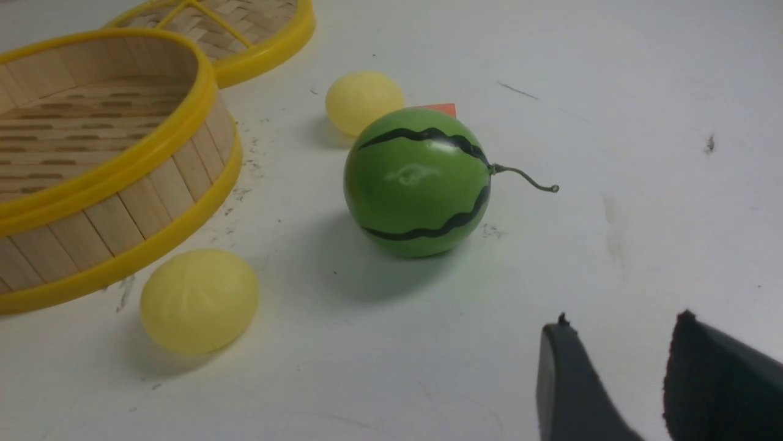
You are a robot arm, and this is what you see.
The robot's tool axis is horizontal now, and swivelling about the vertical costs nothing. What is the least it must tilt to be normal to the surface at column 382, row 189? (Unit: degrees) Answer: 32°
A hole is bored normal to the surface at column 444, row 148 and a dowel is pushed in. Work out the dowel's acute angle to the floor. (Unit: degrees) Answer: 54°
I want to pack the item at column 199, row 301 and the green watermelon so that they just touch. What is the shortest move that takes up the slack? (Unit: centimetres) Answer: 5.5 cm
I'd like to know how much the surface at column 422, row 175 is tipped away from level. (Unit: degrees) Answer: 50°
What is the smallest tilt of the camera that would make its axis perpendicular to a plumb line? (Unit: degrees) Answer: 42°
